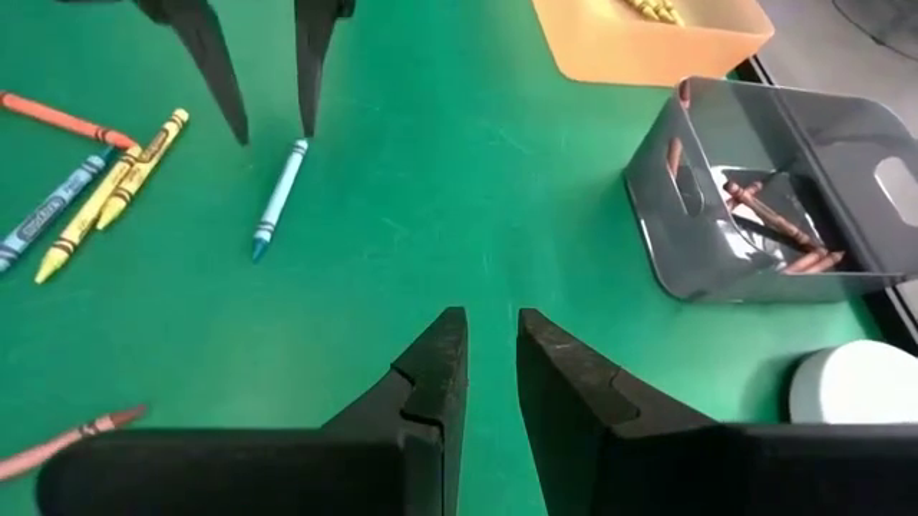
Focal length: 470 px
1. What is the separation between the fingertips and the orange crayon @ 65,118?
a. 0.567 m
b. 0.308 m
b.
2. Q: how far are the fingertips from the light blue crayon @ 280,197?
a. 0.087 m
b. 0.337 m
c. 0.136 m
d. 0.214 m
d.
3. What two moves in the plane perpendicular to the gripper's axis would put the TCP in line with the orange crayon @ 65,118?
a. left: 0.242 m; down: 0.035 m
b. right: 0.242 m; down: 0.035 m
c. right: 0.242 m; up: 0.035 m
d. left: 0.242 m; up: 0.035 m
d.
